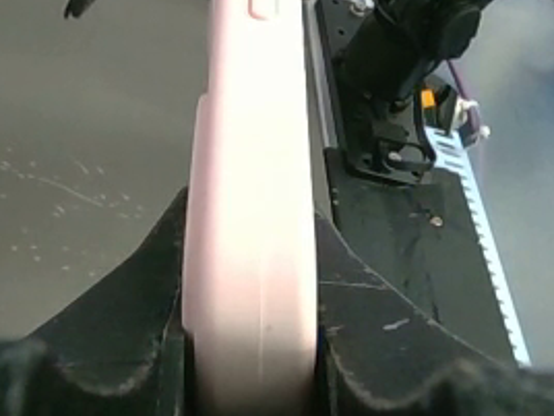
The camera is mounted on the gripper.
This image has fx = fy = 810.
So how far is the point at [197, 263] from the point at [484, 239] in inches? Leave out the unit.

20.9

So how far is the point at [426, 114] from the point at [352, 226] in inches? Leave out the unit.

6.3

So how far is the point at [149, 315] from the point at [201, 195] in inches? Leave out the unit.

0.6

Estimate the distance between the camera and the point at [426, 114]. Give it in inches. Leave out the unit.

25.7

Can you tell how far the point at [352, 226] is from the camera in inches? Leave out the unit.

21.2

